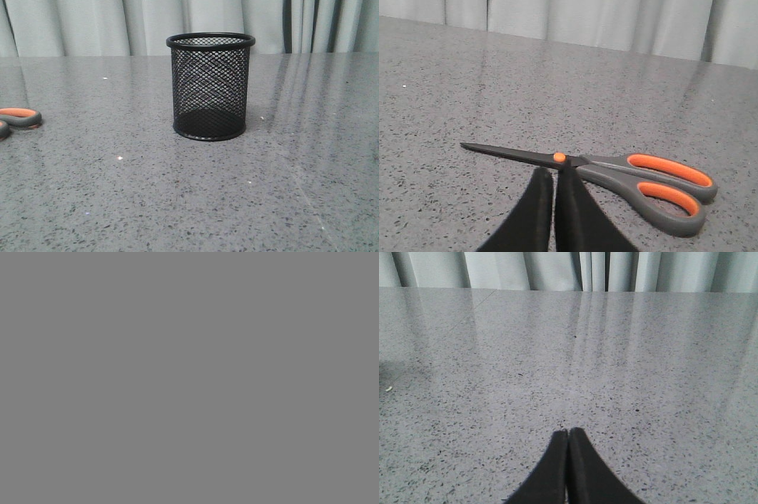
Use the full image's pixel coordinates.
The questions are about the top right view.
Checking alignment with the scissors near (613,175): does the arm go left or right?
Right.
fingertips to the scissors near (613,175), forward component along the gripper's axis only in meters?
0.130 metres.
